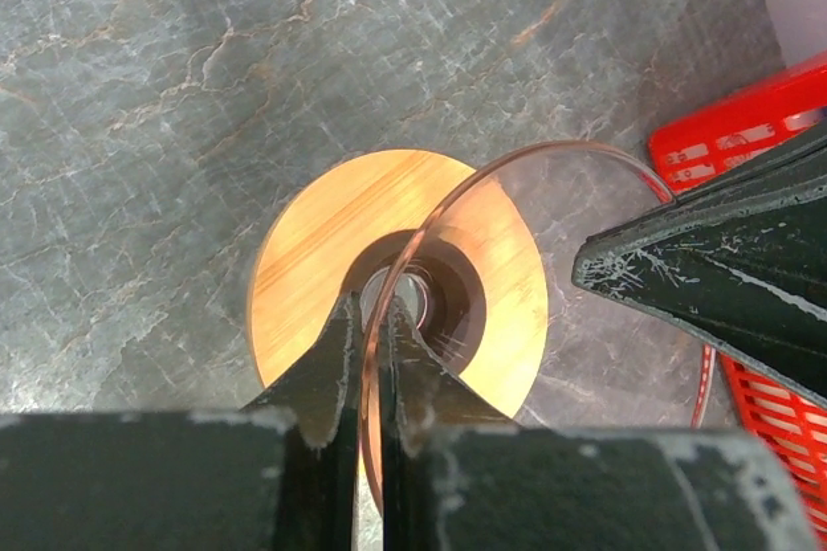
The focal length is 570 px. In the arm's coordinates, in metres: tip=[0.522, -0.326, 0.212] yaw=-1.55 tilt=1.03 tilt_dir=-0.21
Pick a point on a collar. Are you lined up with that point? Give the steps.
Collar: pixel (325, 227)
Going straight down, the gripper lands at: (252, 300)
Gap right in the image ~ 0.001 m
Gap up in the image ~ 0.026 m
Image right, in the arm's axes = (cos(yaw), sin(yaw)) = (cos(-1.55), sin(-1.55)) = (0.021, -1.000)
Image up, in the arm's axes = (-sin(yaw), cos(yaw)) = (1.000, 0.021)
Move = gap right * image right + gap up * image up = 0.001 * (0.021, -1.000) + 0.026 * (1.000, 0.021) = (0.026, 0.000) m
Goal = tip + move = (0.522, -0.326) + (0.026, 0.000) = (0.548, -0.326) m
Distance to move = sqrt(0.026**2 + 0.000**2) = 0.026 m
Lined up (within 0.02 m)? 0.026 >= 0.02, so no
